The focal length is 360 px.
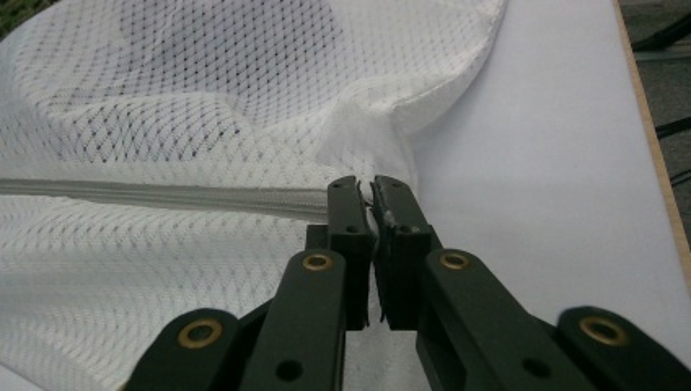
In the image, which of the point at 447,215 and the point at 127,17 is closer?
the point at 447,215

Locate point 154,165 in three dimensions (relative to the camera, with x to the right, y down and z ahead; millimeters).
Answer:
(-104, -16, 192)

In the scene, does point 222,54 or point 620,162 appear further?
point 222,54

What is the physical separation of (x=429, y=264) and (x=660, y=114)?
1.224 meters

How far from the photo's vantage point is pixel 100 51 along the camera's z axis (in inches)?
8.98

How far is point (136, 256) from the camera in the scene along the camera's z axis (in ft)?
0.555

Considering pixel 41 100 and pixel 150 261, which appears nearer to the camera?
pixel 150 261

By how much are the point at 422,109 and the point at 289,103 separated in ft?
0.284

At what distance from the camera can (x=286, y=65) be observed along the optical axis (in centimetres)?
23.6

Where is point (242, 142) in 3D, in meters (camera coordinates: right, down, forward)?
(-0.053, -0.027, 0.182)

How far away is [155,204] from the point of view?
0.181 m

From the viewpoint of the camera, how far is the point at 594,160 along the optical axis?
15.8 cm

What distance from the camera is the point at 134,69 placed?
0.746 ft

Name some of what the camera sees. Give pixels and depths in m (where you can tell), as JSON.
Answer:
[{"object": "mesh bag", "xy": [163, 123]}, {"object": "zipper", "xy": [163, 196], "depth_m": 0.182}]

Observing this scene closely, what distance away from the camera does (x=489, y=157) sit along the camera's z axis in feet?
0.575

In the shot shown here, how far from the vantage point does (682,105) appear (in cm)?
93.7

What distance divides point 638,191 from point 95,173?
270 millimetres

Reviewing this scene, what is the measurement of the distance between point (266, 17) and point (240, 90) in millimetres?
55
